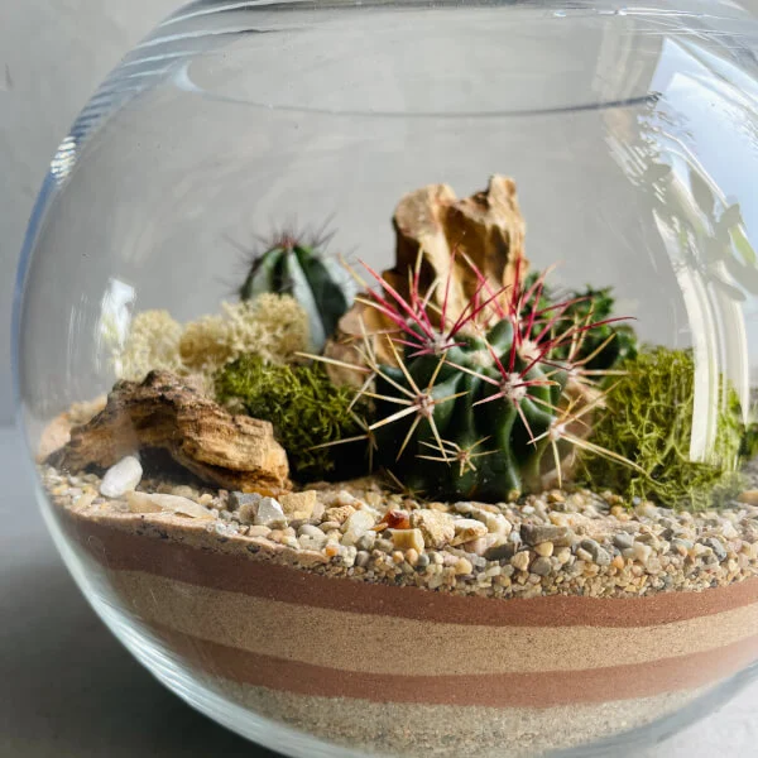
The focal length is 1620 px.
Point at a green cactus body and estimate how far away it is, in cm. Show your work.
Location: (471, 418)
Endpoints: (383, 459), (565, 378)
Size in pixels = √((565 - 383)² + (459 - 378)²) = 199 px
Physical size ≈ 5.2 cm
Distance from the camera = focal length × physical size / size in pixels = 1620 × 5.2 / 199 = 42.3 cm
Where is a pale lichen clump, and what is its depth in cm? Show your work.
Location: (215, 339)
Endpoints: (119, 356), (306, 324)
Size in pixels = √((306 - 119)² + (356 - 324)²) = 190 px
Physical size ≈ 5.7 cm
Distance from the camera = focal length × physical size / size in pixels = 1620 × 5.7 / 190 = 48.6 cm
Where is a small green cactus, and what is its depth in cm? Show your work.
Location: (479, 392)
Endpoints: (375, 415), (603, 372)
Size in pixels = √((603 - 375)² + (415 - 372)²) = 232 px
Physical size ≈ 6.1 cm
Distance from the camera = focal length × physical size / size in pixels = 1620 × 6.1 / 232 = 42.6 cm
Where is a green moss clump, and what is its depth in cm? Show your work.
Location: (662, 436)
Endpoints: (623, 363), (701, 508)
Size in pixels = √((701 - 623)² + (508 - 363)²) = 165 px
Physical size ≈ 4.3 cm
Distance from the camera = focal length × physical size / size in pixels = 1620 × 4.3 / 165 = 42.2 cm
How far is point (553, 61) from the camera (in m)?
0.417
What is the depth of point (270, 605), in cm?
38.8
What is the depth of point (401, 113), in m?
0.424
